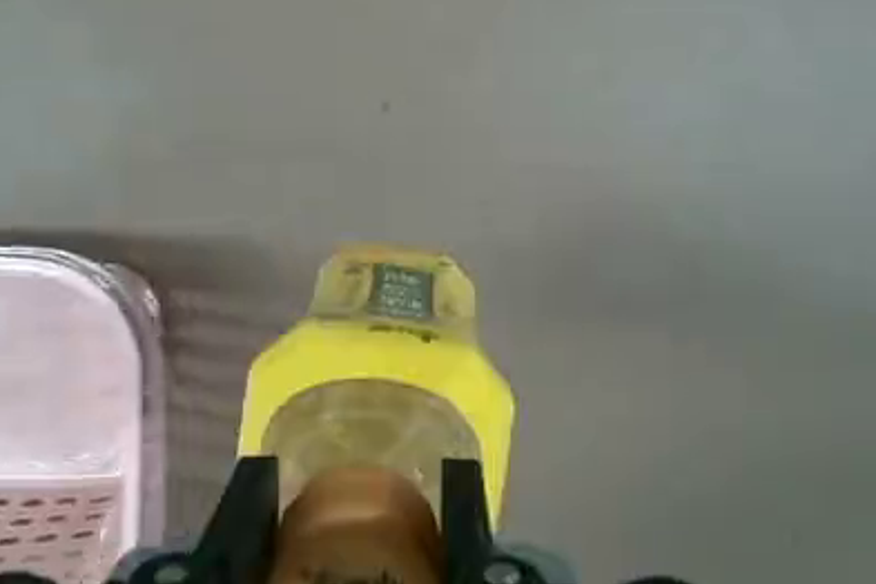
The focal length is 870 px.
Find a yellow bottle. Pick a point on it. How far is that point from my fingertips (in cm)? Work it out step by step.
Where the fingertips would meet: pixel (361, 502), depth ≈ 15.6 cm
Yellow bottle: pixel (382, 388), depth ≈ 17.9 cm
Ahead = object depth - fingertip depth = 17.9 - 15.6 = 2.3 cm
Right of the fingertips ≈ 0.3 cm
Down from the fingertips ≈ -1.6 cm
Straight-line distance = sqrt(ahead^2 + right^2 + down^2) = sqrt(2.3^2 + 0.3^2 + (-1.6)^2) = 2.8 cm
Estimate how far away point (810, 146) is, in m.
0.627
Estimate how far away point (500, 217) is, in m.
0.608
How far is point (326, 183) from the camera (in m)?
0.595
